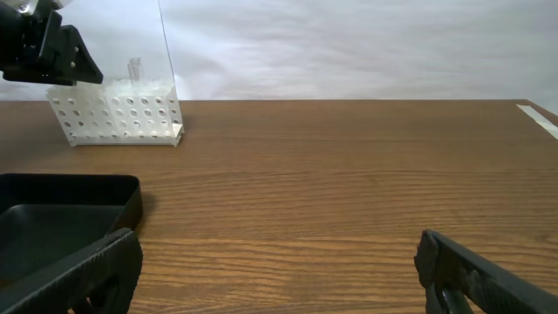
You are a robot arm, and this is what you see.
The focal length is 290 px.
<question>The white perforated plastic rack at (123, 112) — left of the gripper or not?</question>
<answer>Yes.</answer>
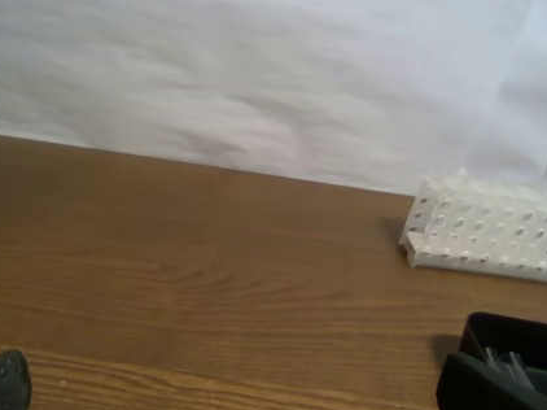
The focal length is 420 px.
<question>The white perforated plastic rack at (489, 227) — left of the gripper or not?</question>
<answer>No.</answer>
